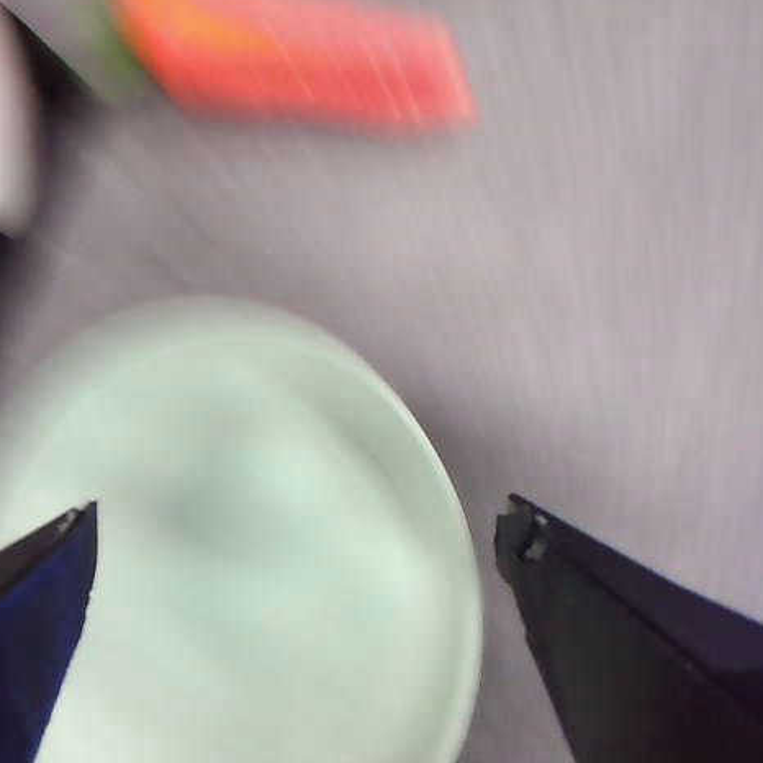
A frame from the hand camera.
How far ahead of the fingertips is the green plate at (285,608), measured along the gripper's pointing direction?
Something like 10.9 cm.
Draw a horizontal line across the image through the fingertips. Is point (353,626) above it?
No.
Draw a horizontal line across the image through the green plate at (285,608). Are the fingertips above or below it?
In the image, the fingertips are above the green plate at (285,608).
